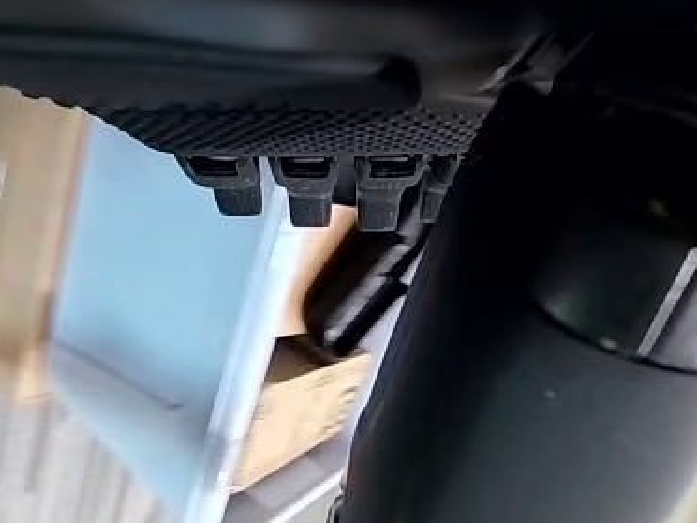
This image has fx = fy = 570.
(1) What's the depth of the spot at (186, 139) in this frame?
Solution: 94 mm
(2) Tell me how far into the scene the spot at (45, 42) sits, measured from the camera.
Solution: 58 mm
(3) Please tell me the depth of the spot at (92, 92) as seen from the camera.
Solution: 68 mm
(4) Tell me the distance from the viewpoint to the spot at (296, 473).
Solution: 724 mm
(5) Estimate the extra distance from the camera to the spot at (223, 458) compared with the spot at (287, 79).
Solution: 441 mm
